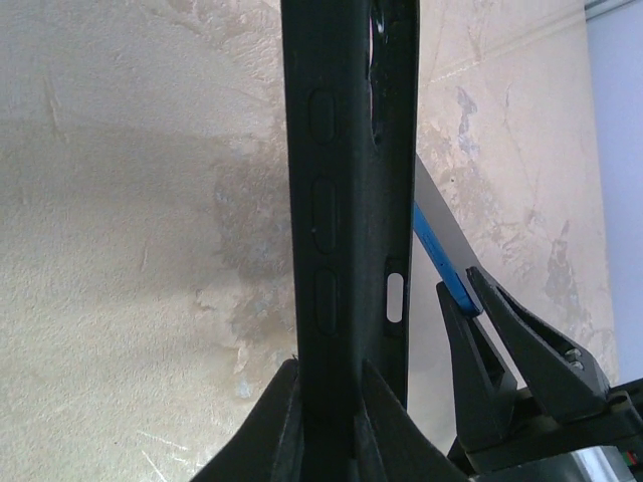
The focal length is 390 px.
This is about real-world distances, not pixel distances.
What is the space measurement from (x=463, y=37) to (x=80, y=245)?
13.59 inches

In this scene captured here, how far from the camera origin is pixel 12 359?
0.135 m

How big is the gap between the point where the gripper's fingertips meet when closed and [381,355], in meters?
0.036

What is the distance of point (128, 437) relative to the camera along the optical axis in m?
0.157

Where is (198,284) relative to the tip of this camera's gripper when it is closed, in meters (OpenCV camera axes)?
(-0.058, -0.014, 0.084)

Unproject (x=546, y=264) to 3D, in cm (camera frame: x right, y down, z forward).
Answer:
(24.9, 2.5, 43.4)

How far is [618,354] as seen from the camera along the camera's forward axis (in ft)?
2.020

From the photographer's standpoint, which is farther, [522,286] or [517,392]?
[522,286]

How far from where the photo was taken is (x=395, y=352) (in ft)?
0.425

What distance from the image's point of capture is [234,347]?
0.189m

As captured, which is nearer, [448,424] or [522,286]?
[448,424]

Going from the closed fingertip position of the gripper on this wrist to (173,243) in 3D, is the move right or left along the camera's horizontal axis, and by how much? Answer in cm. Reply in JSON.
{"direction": "left", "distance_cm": 6.7}

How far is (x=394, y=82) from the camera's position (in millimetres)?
111

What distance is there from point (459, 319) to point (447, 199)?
145mm

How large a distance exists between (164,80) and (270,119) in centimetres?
5.6

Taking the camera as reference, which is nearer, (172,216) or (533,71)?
(172,216)

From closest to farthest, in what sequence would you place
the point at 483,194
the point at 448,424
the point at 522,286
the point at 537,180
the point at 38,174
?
the point at 38,174 → the point at 448,424 → the point at 483,194 → the point at 522,286 → the point at 537,180

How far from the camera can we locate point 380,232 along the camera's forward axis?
0.118 meters

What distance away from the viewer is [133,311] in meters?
0.161

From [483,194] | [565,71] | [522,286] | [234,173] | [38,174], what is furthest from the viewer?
[565,71]

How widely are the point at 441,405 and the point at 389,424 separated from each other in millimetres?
264

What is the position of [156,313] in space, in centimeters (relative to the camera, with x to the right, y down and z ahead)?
(-7.1, 3.0, 16.7)

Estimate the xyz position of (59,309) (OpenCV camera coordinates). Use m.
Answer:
(-0.098, 0.025, 0.144)

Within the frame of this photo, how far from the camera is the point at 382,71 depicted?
0.108 metres

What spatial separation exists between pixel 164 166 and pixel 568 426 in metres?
0.201

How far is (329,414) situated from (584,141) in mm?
623

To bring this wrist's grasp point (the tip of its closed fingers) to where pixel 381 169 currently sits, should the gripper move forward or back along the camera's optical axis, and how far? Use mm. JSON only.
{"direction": "forward", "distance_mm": 19}
